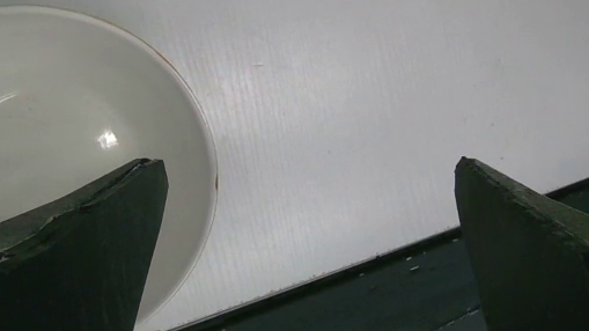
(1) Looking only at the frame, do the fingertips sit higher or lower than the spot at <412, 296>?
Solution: In the frame, the fingertips appear higher than the spot at <412, 296>.
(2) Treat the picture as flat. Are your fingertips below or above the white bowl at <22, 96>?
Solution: The fingertips appear below the white bowl at <22, 96> in the picture.
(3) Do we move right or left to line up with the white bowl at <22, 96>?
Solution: Easy: left.
